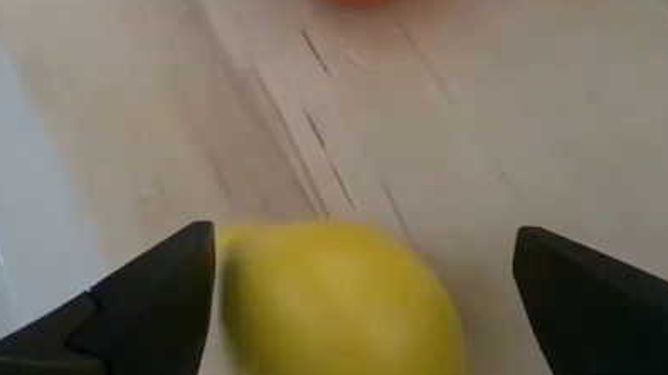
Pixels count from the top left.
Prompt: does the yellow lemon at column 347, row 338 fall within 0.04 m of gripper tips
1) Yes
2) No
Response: 1

